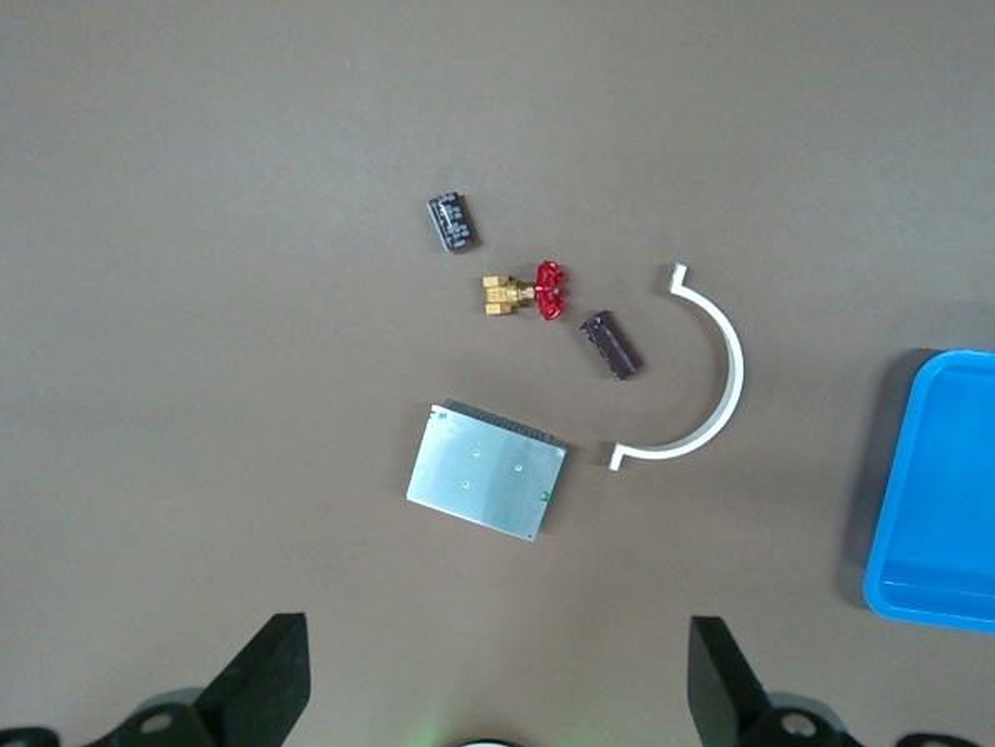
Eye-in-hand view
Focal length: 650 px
how far forward must the claw go to be level with the red valve
Tell me briefly.
0.411 metres or so.
What side-to-side motion aligns the claw with the red valve? Tell me briefly.
0.020 metres to the right or so.
Need the vertical delta between the gripper's pointing axis and the red valve in end-effector coordinates. Tell me briefly.
Roughly 0.131 metres up.
